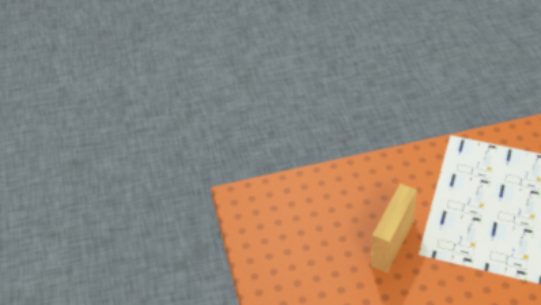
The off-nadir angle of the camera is 42 deg.
